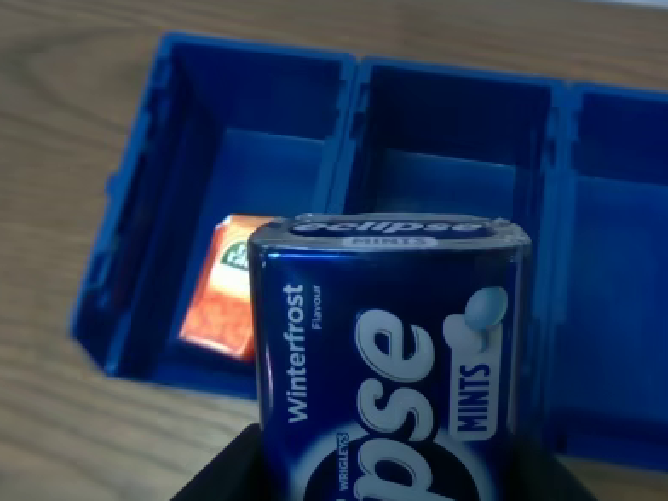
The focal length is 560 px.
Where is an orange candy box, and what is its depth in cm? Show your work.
Position in the image: (222, 312)
Edge pixels: (215, 350), (235, 216)
Size in the image = sqrt((235 - 215)^2 + (350 - 216)^2) = 135 px
Physical size ≈ 6.7 cm
Distance = focal length * physical size / size in the image = 560 * 6.7 / 135 = 27.8 cm
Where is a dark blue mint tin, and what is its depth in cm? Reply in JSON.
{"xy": [389, 396], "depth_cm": 7.8}
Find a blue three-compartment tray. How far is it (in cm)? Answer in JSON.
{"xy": [660, 285], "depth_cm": 31.2}
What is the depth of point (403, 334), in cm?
7.7
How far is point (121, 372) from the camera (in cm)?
26.3
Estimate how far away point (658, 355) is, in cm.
30.0
